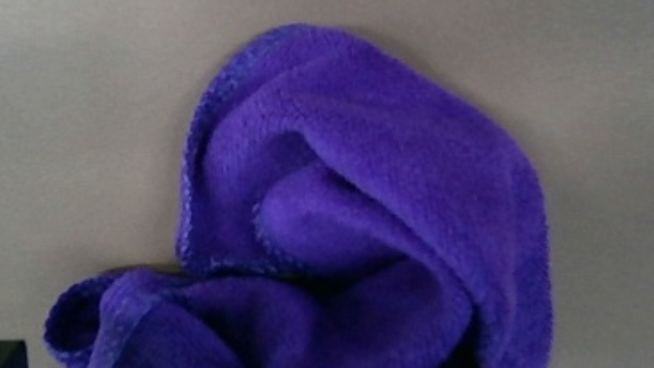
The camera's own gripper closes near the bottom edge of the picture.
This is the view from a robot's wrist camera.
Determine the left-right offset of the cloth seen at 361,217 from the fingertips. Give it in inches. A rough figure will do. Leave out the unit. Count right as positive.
+1
